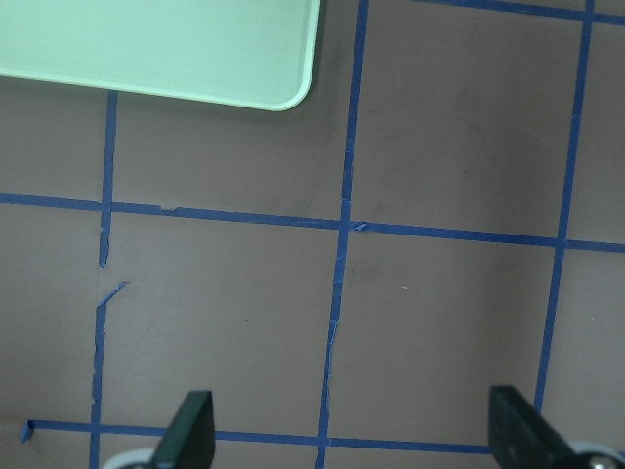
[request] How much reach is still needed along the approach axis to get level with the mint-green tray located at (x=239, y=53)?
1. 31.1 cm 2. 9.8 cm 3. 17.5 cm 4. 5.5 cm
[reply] 1.
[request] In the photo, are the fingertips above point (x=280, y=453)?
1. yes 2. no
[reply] 1.
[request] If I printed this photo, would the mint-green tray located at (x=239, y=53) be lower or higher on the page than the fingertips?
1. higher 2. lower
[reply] 1.
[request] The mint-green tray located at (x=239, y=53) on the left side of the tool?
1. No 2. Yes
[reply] 2.
